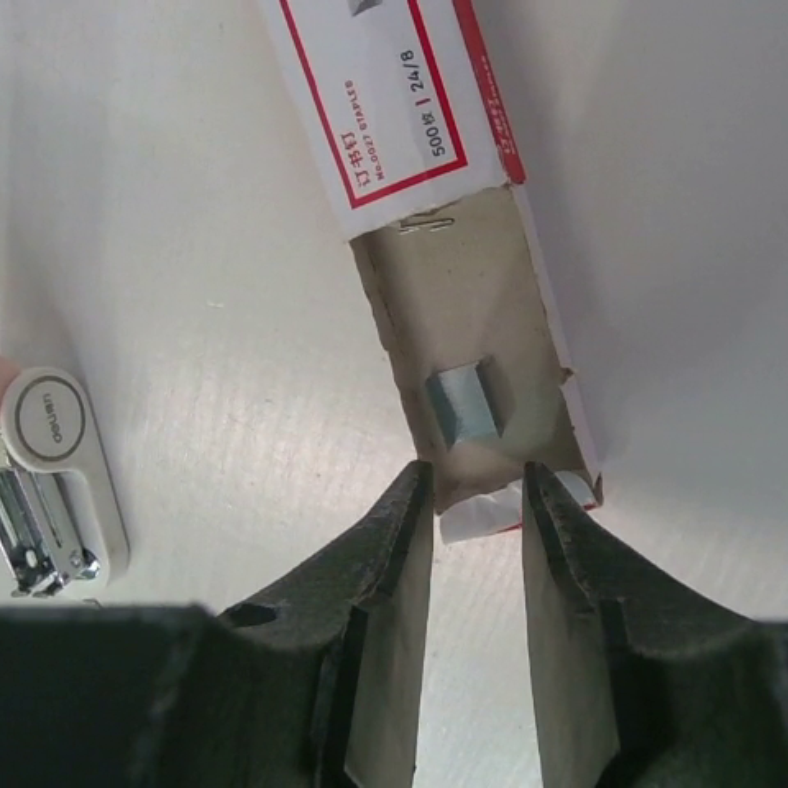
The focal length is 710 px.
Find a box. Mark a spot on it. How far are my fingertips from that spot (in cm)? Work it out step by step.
Where the fingertips would meet: pixel (477, 476), depth ≈ 14.9 cm
Box: pixel (384, 58), depth ≈ 12.8 cm
Forward = object depth - fingertip depth = 12.8 - 14.9 = -2.1 cm
Right of the fingertips ≈ -1.7 cm
Down from the fingertips ≈ -7.9 cm
Straight-line distance = √(forward² + right² + down²) = √((-2.1)² + (-1.7)² + (-7.9)²) = 8.3 cm
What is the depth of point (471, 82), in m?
0.128
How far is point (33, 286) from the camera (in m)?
0.176
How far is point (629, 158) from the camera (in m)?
0.140
